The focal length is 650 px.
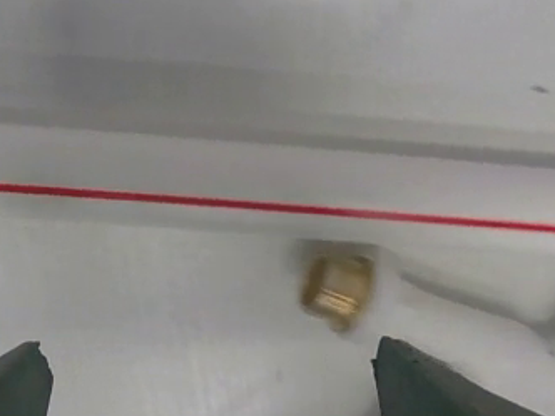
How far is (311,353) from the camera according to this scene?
220mm

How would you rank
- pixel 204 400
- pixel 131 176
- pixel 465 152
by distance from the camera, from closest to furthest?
1. pixel 131 176
2. pixel 465 152
3. pixel 204 400

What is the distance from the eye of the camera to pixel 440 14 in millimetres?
184

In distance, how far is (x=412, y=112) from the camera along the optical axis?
0.193 metres

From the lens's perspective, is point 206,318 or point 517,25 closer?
point 517,25

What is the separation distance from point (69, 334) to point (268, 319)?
66 mm

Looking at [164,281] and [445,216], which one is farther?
[164,281]

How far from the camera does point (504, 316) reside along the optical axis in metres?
0.222

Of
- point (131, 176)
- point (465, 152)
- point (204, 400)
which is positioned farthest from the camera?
point (204, 400)

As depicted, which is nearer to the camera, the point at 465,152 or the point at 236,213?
the point at 236,213

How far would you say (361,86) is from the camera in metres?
0.188

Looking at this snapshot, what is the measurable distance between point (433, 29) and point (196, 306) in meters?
0.107

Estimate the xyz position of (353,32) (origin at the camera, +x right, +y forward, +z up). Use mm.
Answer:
(20, 183, 47)

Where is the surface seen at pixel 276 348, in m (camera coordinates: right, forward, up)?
(0.000, 0.218, -0.048)

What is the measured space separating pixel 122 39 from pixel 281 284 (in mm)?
88

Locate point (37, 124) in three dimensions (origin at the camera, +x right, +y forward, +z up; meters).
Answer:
(-0.067, 0.181, 0.023)

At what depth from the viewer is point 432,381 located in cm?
11.4

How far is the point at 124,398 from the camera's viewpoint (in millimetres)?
219

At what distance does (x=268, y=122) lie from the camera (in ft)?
0.619

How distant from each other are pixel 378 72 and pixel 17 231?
11.5cm

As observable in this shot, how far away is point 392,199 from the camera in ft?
0.589

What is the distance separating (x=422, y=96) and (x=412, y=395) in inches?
3.83

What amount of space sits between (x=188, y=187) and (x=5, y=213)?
57 mm
